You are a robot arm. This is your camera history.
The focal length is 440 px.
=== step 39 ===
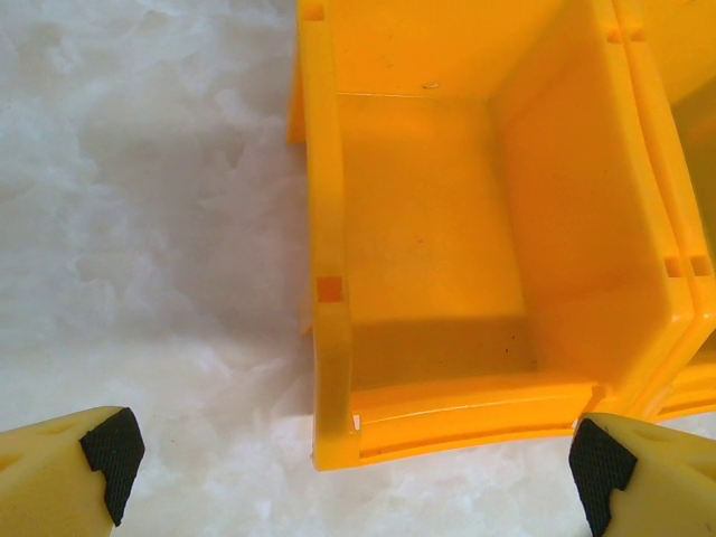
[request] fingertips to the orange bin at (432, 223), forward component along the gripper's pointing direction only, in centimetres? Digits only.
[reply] 13.4
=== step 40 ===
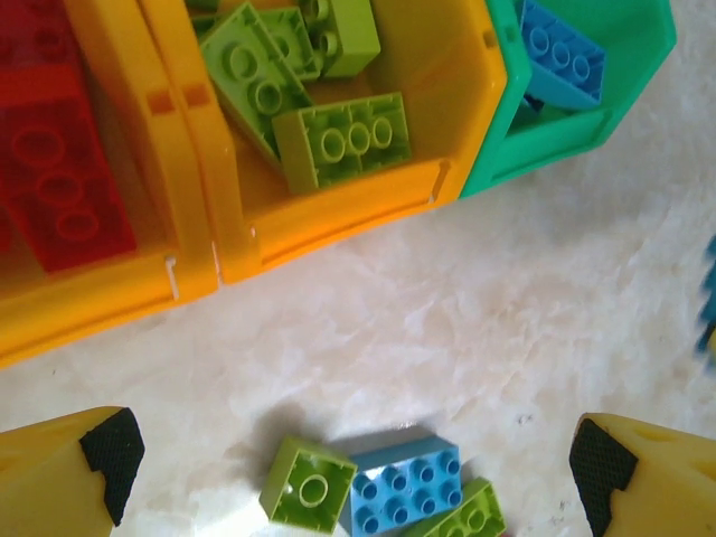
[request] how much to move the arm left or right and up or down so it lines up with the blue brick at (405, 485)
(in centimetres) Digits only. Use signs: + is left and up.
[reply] (-2.5, -11.3)
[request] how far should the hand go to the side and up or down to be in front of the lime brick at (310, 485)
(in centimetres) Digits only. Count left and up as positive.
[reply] (+1.9, -10.0)
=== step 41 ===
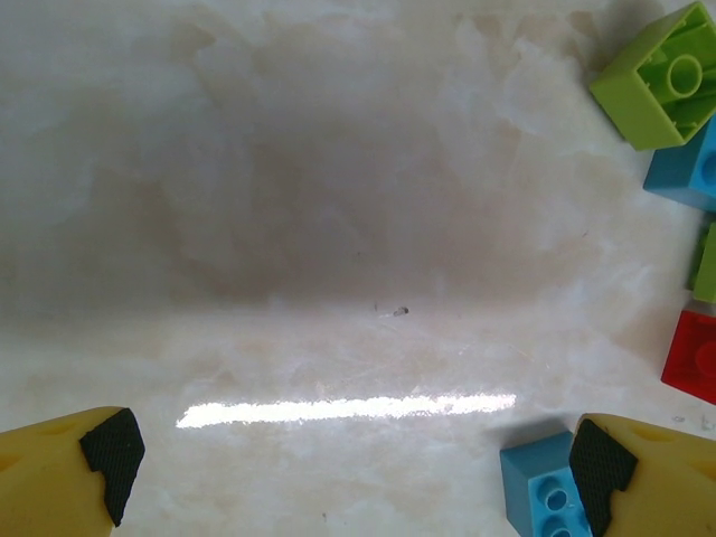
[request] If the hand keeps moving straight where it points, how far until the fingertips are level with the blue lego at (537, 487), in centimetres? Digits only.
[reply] 3.9
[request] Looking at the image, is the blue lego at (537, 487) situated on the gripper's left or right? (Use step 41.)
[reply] right
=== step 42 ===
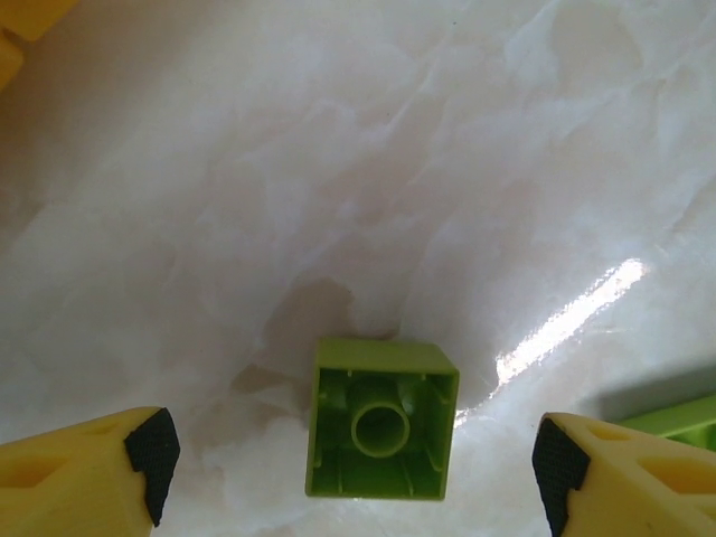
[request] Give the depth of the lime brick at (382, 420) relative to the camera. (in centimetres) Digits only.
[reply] 10.4
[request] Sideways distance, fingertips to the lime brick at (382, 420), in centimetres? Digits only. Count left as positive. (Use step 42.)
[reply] -0.7
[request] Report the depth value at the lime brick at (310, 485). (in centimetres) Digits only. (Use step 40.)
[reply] 19.6
